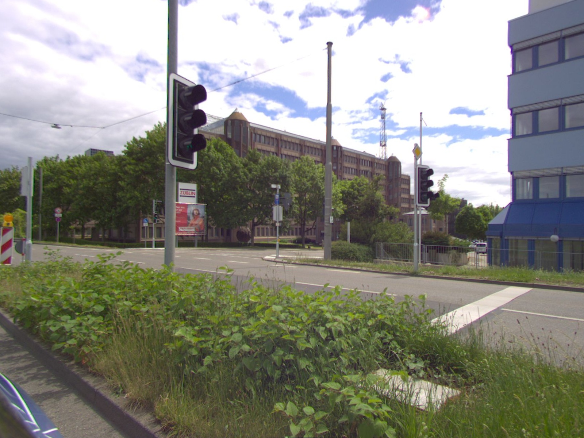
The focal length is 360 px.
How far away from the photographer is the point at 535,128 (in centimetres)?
1996

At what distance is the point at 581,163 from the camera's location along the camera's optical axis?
18.2 metres

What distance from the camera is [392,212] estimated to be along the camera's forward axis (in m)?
24.7

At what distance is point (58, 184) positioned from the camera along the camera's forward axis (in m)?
51.2

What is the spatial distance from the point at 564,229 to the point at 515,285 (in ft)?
38.7

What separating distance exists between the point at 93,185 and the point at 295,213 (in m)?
25.0

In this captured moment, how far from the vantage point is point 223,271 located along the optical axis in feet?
42.4

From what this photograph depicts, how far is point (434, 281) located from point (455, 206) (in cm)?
2365

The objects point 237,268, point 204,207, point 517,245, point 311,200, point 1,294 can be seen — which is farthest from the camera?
point 311,200

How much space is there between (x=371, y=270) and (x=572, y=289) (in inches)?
233

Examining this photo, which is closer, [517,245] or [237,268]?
[237,268]

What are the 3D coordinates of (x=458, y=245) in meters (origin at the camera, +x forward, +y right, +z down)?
(32.52, 15.23, 2.36)

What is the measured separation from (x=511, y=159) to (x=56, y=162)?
62240 mm

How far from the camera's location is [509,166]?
20.6m

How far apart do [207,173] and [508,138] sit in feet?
105

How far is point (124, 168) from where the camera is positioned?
48.4 metres

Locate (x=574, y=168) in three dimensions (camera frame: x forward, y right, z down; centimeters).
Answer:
(1850, 1491, -259)

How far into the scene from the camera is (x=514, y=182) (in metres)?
20.6

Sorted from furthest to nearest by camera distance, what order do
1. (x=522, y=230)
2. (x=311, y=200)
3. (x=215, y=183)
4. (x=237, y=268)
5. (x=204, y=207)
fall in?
(x=311, y=200), (x=215, y=183), (x=204, y=207), (x=522, y=230), (x=237, y=268)

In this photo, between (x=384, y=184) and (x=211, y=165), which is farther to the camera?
(x=211, y=165)

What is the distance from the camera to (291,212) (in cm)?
4190

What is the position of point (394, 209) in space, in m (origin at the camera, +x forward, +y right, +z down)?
(24.47, 6.99, -0.64)

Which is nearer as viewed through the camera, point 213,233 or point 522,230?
point 522,230
